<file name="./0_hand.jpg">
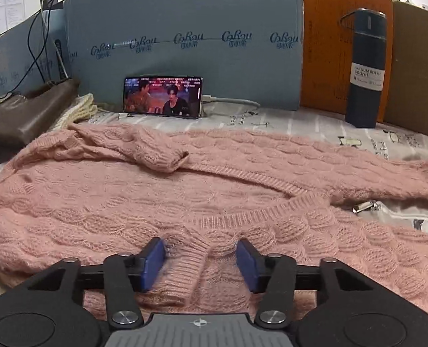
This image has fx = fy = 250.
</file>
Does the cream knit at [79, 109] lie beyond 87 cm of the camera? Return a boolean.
false

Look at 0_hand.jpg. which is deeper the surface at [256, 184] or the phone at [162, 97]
the phone at [162, 97]

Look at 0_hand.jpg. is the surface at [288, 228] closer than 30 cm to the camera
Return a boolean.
true

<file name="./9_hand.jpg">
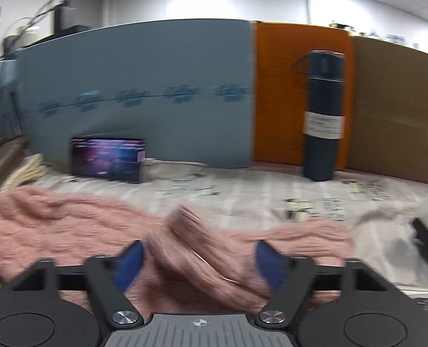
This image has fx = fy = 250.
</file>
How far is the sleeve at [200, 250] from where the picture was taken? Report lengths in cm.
~12 cm

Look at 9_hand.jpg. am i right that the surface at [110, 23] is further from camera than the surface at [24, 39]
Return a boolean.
true

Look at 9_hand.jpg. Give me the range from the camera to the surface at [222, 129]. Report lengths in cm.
~44 cm

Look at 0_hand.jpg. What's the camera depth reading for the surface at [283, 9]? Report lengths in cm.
~37 cm

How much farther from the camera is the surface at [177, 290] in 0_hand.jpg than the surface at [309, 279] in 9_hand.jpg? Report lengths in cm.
5 cm

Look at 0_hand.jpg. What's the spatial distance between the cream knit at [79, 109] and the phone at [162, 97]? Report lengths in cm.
~15 cm

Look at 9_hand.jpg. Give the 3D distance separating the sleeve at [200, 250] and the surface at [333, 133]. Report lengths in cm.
~35 cm

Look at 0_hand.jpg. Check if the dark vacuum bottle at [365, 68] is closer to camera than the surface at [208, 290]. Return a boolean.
false

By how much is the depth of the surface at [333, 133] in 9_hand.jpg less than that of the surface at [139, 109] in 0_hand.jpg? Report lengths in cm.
6 cm

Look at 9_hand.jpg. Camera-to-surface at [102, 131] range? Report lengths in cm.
~42 cm

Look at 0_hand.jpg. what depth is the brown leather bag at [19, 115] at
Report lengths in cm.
~32 cm

